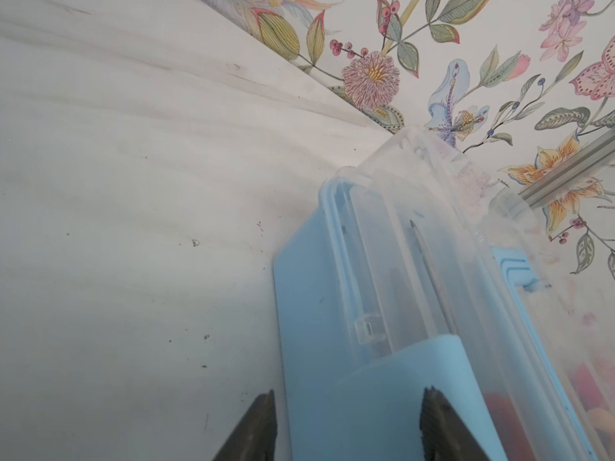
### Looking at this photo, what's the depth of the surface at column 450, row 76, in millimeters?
483 millimeters

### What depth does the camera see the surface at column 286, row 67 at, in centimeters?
40.1 centimeters

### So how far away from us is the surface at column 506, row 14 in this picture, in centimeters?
41.7 centimeters

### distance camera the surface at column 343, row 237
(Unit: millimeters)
163 millimeters

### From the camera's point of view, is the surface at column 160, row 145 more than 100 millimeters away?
yes

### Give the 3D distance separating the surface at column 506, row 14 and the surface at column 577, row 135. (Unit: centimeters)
32.1 centimeters

